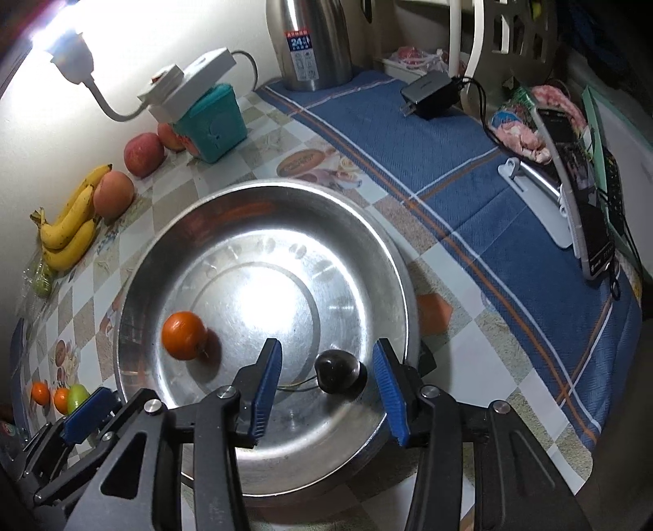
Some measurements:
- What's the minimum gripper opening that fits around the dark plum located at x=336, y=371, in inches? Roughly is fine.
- 1 inch
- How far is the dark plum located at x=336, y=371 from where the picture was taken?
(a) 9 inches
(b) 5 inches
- b
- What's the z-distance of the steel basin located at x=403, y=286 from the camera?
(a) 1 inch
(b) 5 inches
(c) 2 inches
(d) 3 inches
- b
